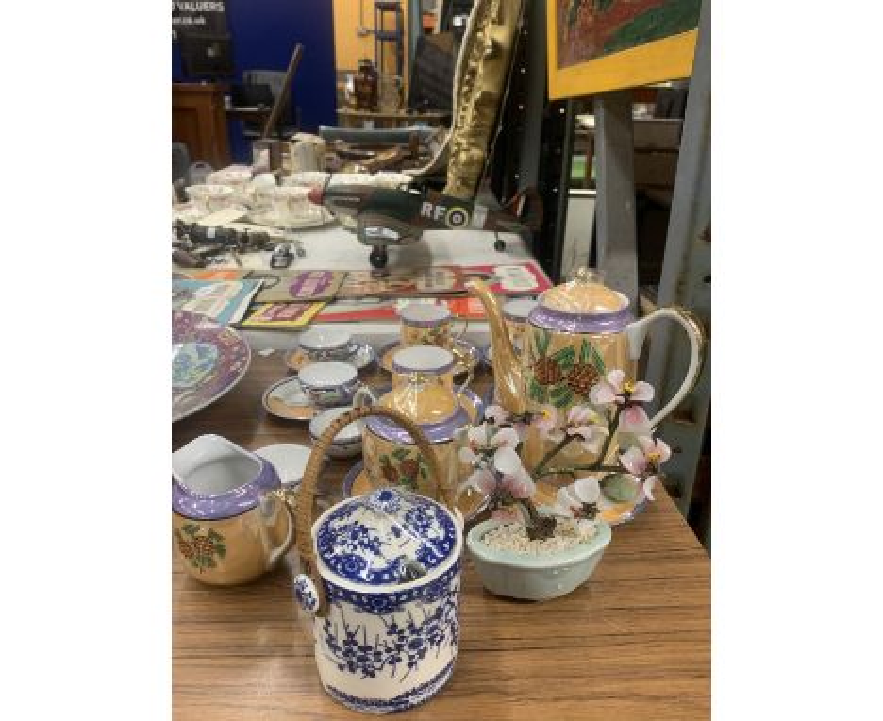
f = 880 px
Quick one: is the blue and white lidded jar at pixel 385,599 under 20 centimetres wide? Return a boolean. True
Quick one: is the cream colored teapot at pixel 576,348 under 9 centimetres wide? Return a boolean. False
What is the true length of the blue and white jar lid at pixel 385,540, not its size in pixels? 9.0 centimetres
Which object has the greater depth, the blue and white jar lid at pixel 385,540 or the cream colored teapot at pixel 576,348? The cream colored teapot
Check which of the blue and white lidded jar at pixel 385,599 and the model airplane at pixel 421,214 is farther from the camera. The model airplane
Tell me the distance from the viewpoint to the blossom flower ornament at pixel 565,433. 59.6 centimetres
